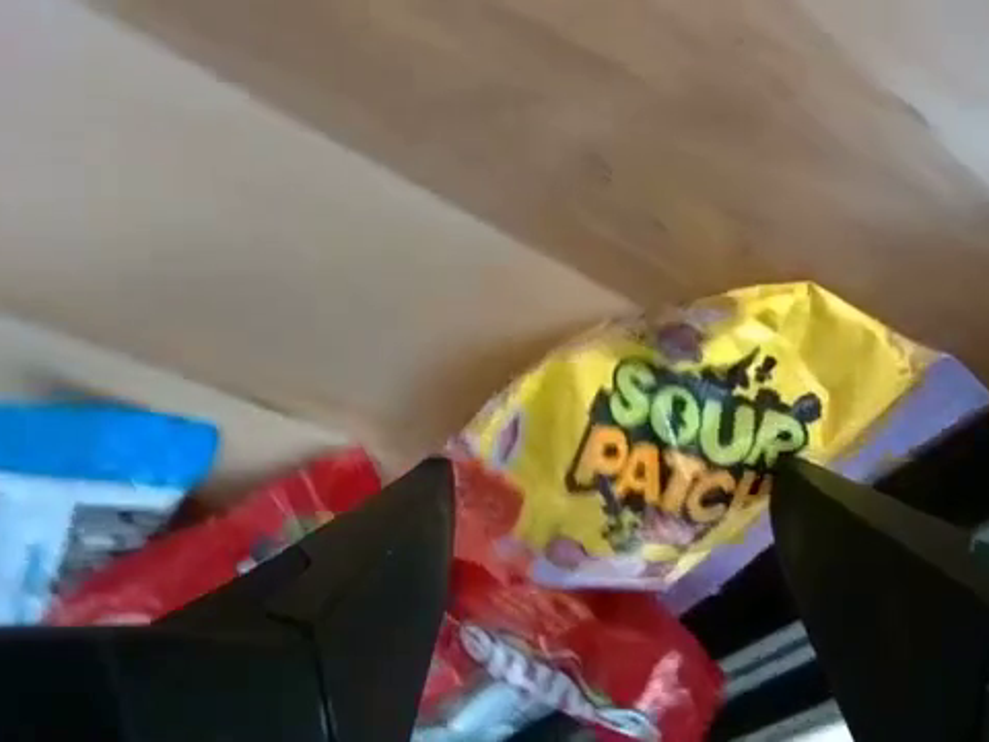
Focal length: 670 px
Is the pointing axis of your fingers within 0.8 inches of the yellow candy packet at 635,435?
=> Yes.
